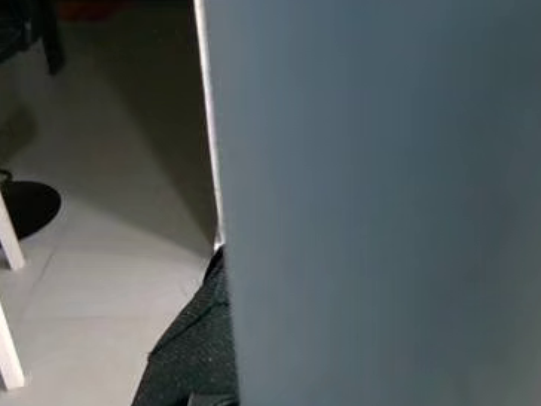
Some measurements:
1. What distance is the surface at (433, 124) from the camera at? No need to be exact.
~2 inches
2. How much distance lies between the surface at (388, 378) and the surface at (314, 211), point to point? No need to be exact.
~1 inch
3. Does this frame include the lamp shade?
no
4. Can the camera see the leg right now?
yes
